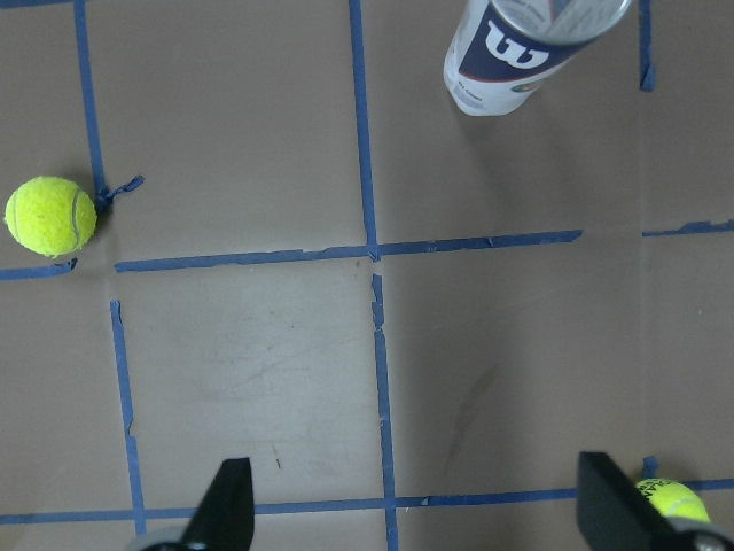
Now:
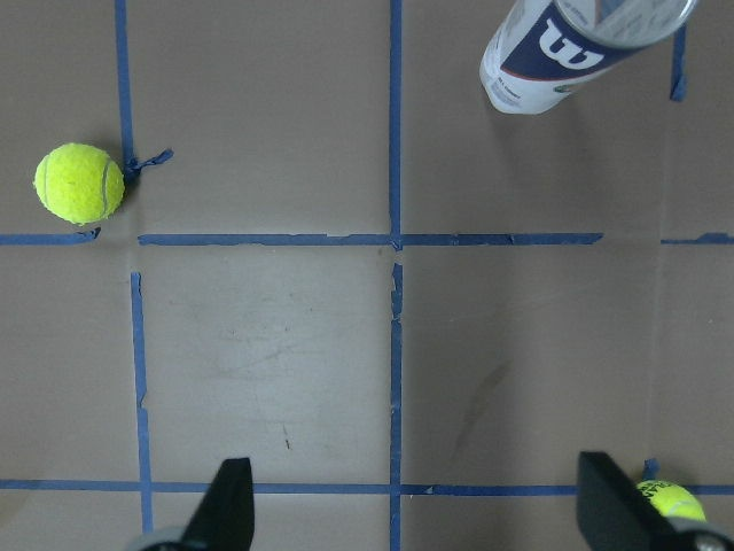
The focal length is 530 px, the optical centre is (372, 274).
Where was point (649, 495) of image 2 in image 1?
[648, 494]
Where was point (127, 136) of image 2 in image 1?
[97, 165]
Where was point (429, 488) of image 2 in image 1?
[424, 499]
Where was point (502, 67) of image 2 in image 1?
[460, 70]
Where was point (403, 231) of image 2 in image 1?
[379, 241]
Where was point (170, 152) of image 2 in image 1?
[140, 178]
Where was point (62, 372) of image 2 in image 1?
[49, 405]
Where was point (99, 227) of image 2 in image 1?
[75, 258]
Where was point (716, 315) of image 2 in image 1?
[704, 305]
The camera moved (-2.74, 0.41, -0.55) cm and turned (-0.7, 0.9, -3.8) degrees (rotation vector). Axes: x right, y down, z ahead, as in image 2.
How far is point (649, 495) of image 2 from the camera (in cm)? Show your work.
Match in image 1: (648, 494)
Lens distortion: small
Without the rotation = (648, 494) rotated by (0.7, -0.9, 3.8) degrees = (621, 502)
Shift in x = 621 - 649 = -28 px
Pixels from centre = 621 - 372 = 249 px
Depth = (focal length × move right - pixels from centre × move ahead) / shift = (530 × (-2.74) - 249 × (-0.55)) / (-28) = (-1452.2 - (-136.95)) / (-28) = -1315.25 / (-28) = 47.0 cm
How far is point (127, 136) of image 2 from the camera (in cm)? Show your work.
Match in image 1: (97, 165)
Lens distortion: small
Without the rotation = (97, 165) rotated by (0.7, -0.9, 3.8) degrees = (94, 139)
Shift in x = 94 - 127 = -33 px
Pixels from centre = 94 - 372 = -278 px
Depth = (focal length × move right - pixels from centre × move ahead) / shift = (530 × (-2.74) - (-278) × (-0.55)) / (-33) = (-1452.2 - 152.9) / (-33) = -1605.1 / (-33) = 48.6 cm
